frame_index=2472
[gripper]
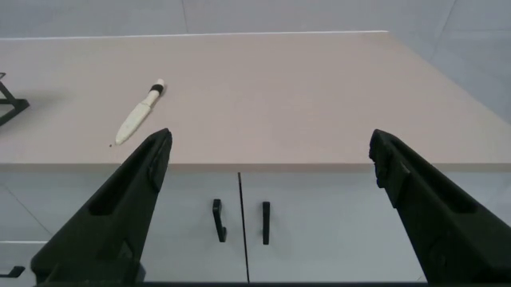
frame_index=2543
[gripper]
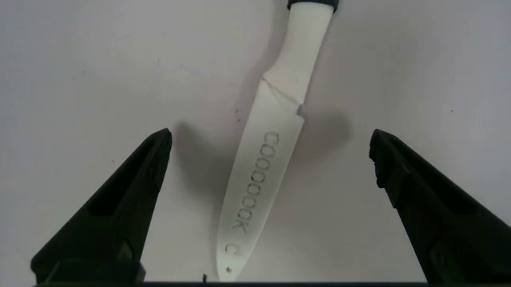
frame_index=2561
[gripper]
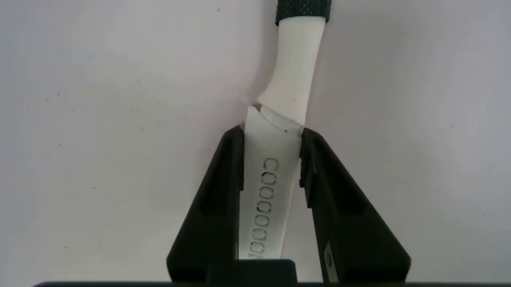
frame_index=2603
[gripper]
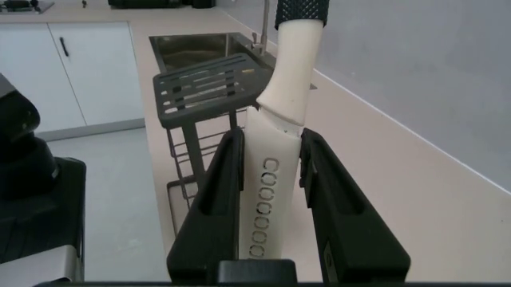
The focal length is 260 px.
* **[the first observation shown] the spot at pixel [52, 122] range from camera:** 441 millimeters
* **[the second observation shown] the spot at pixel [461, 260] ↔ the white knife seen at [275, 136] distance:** 83 millimeters
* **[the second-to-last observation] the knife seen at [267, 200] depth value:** 130 millimeters
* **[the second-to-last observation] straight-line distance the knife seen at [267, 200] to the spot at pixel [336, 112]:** 60 millimeters
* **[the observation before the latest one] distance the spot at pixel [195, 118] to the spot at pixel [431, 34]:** 131 millimeters
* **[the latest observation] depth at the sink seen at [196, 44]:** 1063 millimeters
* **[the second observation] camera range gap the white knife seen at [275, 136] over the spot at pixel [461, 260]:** 61 millimeters
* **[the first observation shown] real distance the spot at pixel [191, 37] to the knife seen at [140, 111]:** 363 millimeters
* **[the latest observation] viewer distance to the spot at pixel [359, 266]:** 63 millimeters
